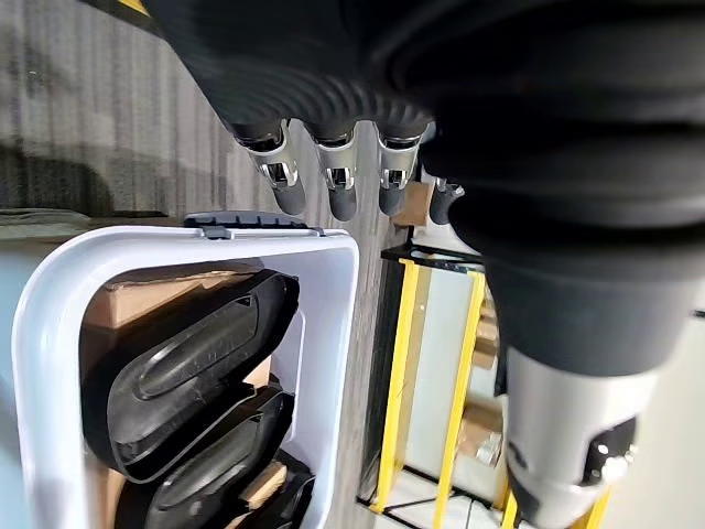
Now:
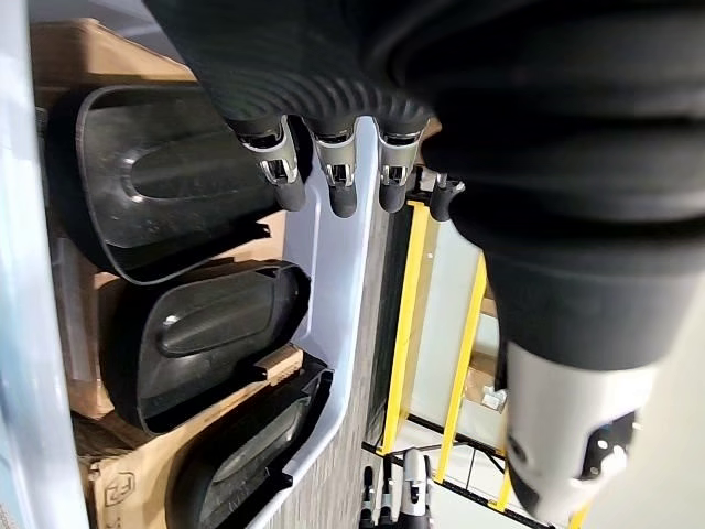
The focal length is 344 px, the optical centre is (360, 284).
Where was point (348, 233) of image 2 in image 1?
[332, 354]
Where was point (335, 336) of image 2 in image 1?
[320, 446]
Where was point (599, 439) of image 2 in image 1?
on the gripper
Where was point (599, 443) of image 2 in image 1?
on the gripper
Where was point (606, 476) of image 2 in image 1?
on the gripper
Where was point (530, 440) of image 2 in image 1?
on the gripper
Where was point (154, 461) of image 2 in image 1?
out of view
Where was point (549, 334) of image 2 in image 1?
on the gripper
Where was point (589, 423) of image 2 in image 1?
on the gripper
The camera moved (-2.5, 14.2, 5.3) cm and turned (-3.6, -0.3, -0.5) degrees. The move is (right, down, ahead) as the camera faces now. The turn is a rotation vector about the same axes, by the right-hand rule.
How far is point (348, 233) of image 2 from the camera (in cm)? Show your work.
In image 1: (332, 354)
Lens distortion: small
Corrected for the turn = (332, 354) rotated by (3.6, 0.3, 0.5) degrees = (334, 331)
Disparity in y = 331 - 233 = 98 px
Pixels from centre = 331 - 284 = 47 px
Depth = (focal length * move down - pixels from centre * move ahead) / disparity = (344 * 14.2 - 47 * 5.3) / 98 = (4884.8 - 249.1) / 98 = 4635.7 / 98 = 47.3 cm
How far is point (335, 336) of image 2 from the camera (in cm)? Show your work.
In image 1: (320, 446)
Lens distortion: small
Corrected for the turn = (320, 446) rotated by (3.6, 0.3, 0.5) degrees = (322, 420)
Disparity in y = 420 - 336 = 84 px
Pixels from centre = 420 - 284 = 136 px
Depth = (focal length * move down - pixels from centre * move ahead) / disparity = (344 * 14.2 - 136 * 5.3) / 84 = (4884.8 - 720.8) / 84 = 4164 / 84 = 49.6 cm
